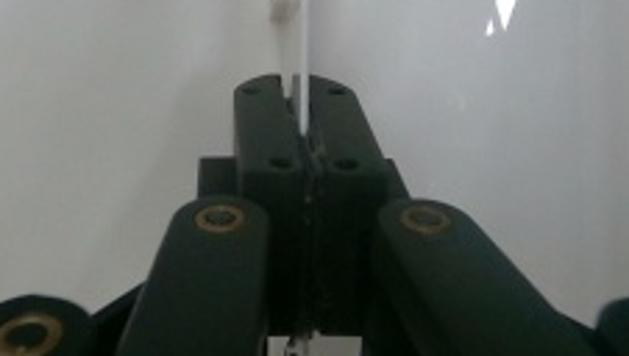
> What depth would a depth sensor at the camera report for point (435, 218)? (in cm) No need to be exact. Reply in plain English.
It's about 8 cm away.
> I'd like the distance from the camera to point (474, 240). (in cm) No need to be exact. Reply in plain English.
Maybe 8 cm.
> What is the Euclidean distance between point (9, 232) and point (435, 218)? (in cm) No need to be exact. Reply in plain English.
Around 13 cm.
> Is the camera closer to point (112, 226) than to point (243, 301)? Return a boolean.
False
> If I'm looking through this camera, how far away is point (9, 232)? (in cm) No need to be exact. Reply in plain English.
The camera is 16 cm from point (9, 232).
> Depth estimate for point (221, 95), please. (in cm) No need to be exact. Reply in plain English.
Maybe 17 cm.
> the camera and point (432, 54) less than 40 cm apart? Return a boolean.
True
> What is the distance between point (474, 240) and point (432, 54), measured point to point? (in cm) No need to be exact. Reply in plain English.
About 11 cm, straight-line.
